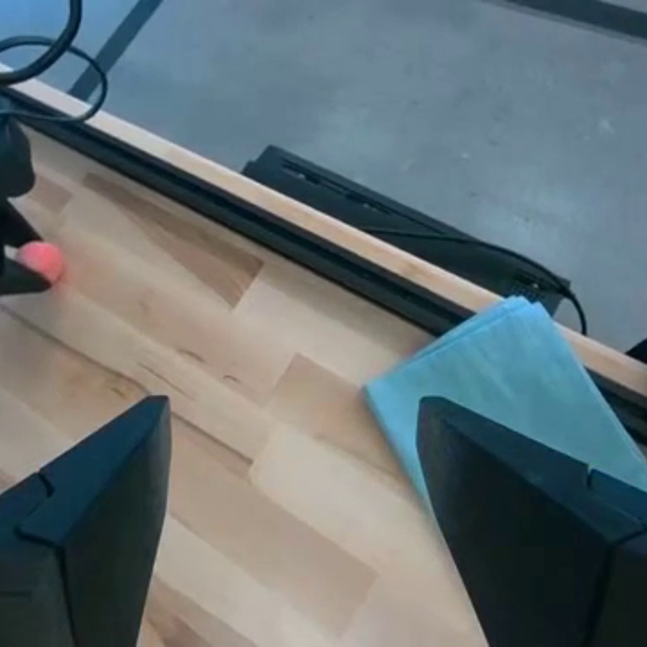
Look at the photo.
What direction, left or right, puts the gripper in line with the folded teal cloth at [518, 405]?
Right for the folded teal cloth at [518, 405].
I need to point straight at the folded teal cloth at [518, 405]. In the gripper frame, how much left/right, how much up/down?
You'd move 5.6 inches to the right and 4.3 inches down.
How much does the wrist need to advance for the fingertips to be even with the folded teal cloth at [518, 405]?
Still 7.9 inches.
